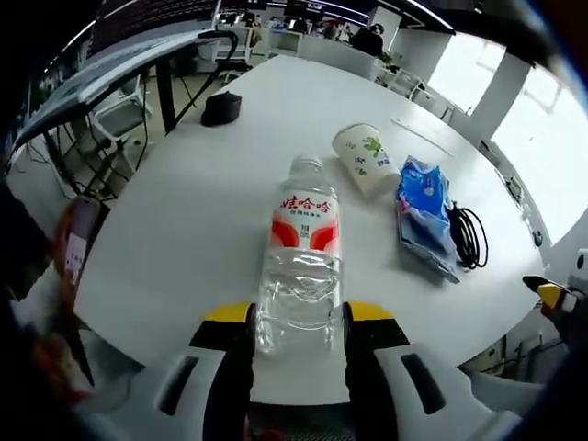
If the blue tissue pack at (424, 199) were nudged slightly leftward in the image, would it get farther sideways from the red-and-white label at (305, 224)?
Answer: no
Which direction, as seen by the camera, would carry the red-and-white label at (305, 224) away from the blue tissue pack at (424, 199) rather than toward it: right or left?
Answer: left
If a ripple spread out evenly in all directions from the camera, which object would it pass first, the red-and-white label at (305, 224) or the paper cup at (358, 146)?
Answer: the red-and-white label
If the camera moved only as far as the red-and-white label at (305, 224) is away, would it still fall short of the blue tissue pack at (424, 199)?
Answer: yes
